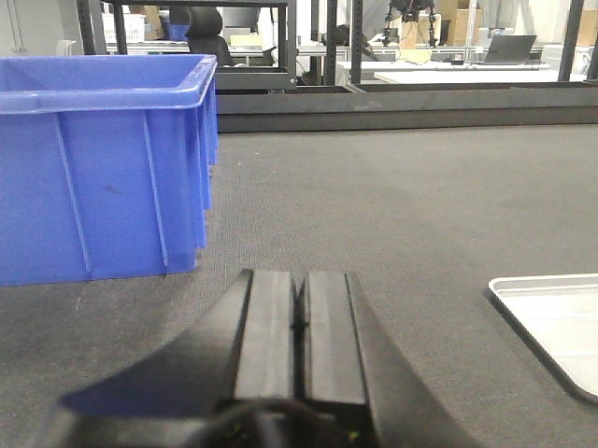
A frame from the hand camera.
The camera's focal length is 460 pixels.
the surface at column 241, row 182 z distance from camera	679 millimeters.
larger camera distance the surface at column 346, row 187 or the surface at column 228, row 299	The surface at column 346, row 187.
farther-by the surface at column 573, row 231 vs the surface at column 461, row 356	204 millimeters.
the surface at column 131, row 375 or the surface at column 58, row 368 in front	The surface at column 131, row 375.
